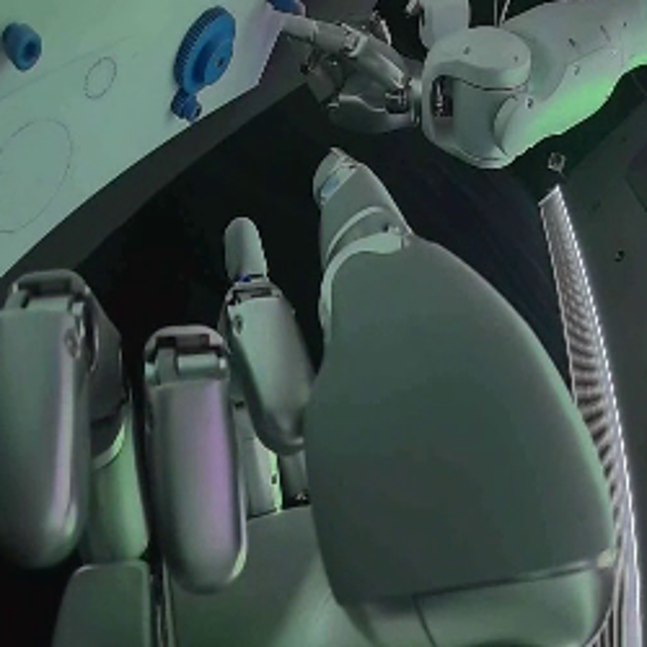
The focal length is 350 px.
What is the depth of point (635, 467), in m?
1.062
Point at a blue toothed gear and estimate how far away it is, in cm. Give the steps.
Position in the image: (205, 53)
Opposite edges: (176, 111), (226, 12)
Size in the image = sqrt((226 - 176)^2 + (111 - 12)^2) = 111 px
Actual size: about 7.5 cm
Depth = focal length * actual size / size in the image = 350 * 7.5 / 111 = 23.6 cm
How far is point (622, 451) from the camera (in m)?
1.144
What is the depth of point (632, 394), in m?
1.224
